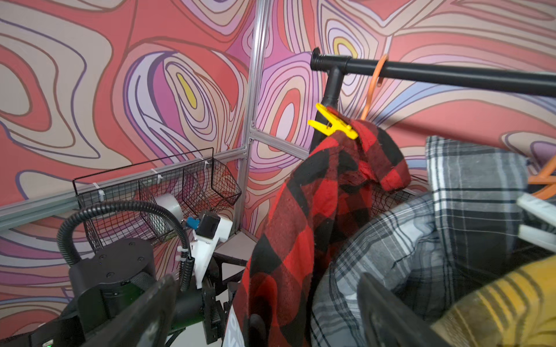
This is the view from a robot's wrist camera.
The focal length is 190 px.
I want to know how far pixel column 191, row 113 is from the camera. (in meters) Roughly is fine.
approximately 0.58 meters
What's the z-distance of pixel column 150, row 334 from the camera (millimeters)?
approximately 70 millimeters
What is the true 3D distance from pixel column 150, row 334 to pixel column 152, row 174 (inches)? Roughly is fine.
approximately 21 inches
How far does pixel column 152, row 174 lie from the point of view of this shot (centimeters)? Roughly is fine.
approximately 53 centimeters
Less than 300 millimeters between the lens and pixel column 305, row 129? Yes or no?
no
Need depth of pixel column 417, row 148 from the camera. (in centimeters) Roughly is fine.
approximately 52 centimeters
